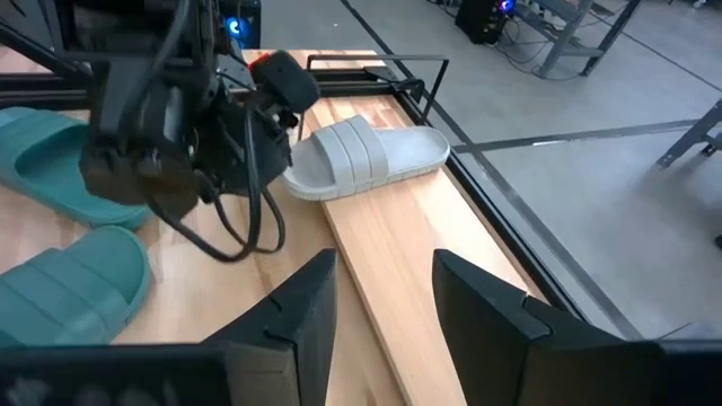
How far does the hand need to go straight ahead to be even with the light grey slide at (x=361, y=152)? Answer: 34.4 cm
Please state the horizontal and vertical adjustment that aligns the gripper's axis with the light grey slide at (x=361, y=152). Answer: 0.9 cm left; 4.8 cm down
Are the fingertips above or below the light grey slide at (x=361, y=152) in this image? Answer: below
